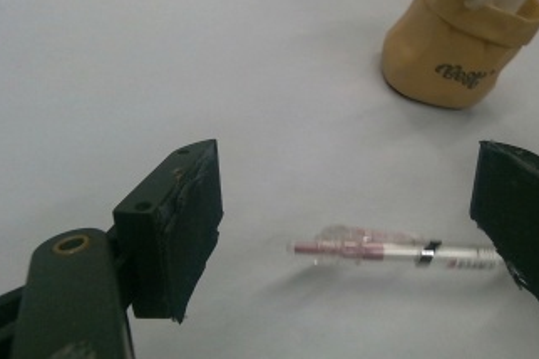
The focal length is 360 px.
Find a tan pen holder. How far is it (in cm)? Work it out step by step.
Pixel: (451, 44)
Opposite edges: (411, 6), (503, 68)
Apparent span = sqrt((503 - 411)**2 + (68 - 6)**2) = 111 px
True span ~ 7.2 cm
Depth = focal length * true span / apparent span = 360 * 7.2 / 111 = 23.4 cm
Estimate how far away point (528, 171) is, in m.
0.080
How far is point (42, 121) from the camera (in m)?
0.171
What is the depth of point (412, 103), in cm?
26.1
